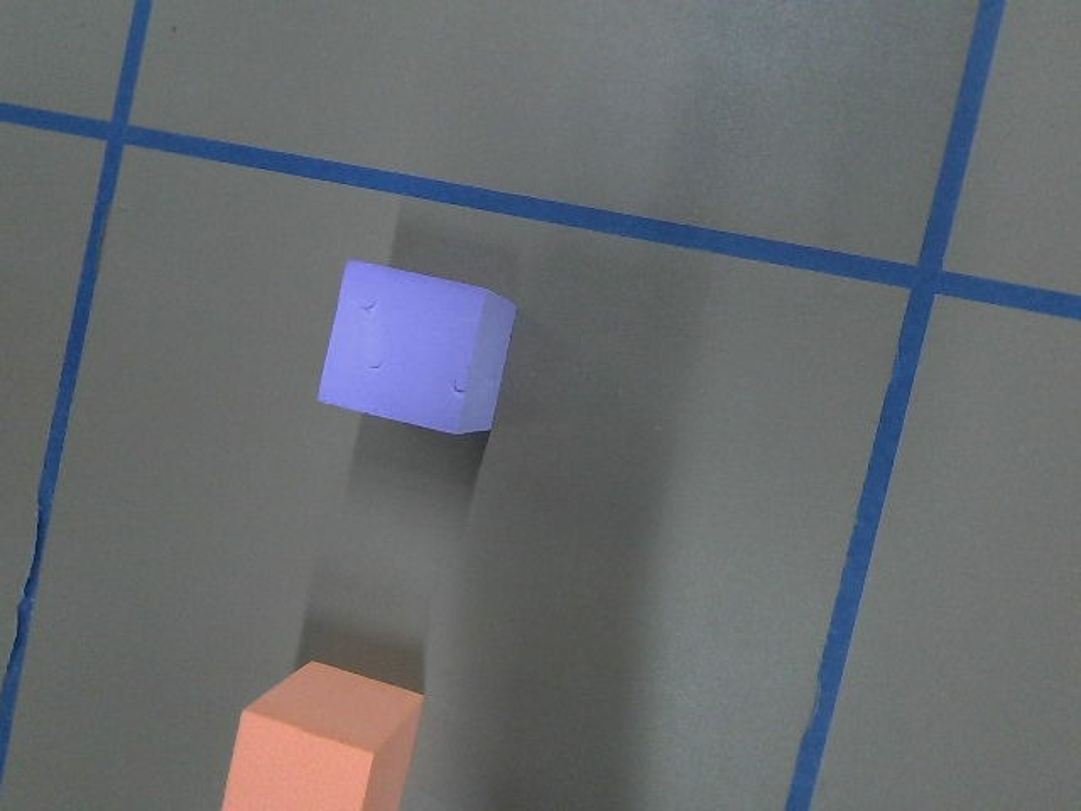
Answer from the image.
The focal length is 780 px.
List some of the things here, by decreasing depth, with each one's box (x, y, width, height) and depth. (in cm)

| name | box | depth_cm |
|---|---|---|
| orange block | [223, 662, 201, 149] | 32.5 |
| purple cube | [319, 260, 196, 174] | 31.6 |

